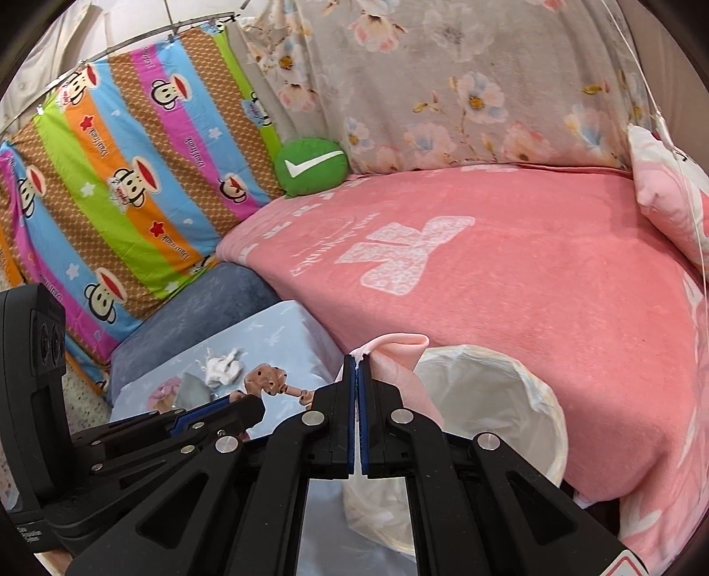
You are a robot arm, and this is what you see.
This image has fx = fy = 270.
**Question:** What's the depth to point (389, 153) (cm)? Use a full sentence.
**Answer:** The distance from the camera to point (389, 153) is 100.7 centimetres.

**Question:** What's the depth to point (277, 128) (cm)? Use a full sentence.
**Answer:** The distance from the camera to point (277, 128) is 113.2 centimetres.

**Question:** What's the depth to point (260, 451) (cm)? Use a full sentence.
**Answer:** The distance from the camera to point (260, 451) is 6.9 centimetres.

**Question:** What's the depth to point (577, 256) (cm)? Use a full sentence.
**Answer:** The distance from the camera to point (577, 256) is 32.8 centimetres.

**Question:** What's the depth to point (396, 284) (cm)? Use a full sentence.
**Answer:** The distance from the camera to point (396, 284) is 44.5 centimetres.

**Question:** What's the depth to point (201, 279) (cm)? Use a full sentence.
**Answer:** The distance from the camera to point (201, 279) is 104.6 centimetres.

